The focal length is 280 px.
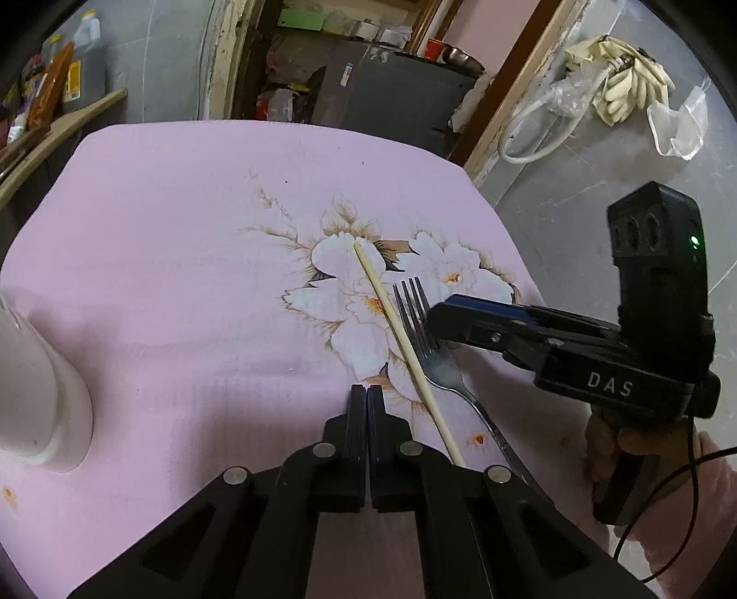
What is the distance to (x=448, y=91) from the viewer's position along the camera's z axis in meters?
0.753

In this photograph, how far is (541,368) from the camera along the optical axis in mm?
96

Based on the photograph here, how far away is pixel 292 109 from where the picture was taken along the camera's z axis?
1.150 meters

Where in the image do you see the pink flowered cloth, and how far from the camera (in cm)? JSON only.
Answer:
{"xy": [184, 240], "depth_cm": 14.1}

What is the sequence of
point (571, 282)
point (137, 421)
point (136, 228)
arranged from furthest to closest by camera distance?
point (571, 282) > point (136, 228) > point (137, 421)

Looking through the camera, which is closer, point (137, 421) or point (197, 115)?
point (137, 421)

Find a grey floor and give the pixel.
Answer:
[599,184]

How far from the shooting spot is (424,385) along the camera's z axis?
13.9 centimetres

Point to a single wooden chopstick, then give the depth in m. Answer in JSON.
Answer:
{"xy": [406, 350], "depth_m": 0.150}

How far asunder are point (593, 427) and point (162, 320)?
9.98 inches

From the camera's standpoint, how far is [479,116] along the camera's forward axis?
2.033ft

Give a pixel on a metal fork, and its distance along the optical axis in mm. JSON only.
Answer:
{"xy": [438, 364], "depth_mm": 150}

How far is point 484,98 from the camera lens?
1.923 feet

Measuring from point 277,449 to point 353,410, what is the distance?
0.118 ft

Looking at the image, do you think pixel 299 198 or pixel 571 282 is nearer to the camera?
pixel 299 198

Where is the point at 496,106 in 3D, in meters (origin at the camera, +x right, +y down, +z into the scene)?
(0.366, -0.593, 0.553)

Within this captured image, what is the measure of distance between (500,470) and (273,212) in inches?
7.44

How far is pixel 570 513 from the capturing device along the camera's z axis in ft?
0.370

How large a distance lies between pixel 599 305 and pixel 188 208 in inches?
28.81

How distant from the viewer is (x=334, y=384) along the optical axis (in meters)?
0.127

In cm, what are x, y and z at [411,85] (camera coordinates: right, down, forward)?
(16.2, -81.4, 72.0)
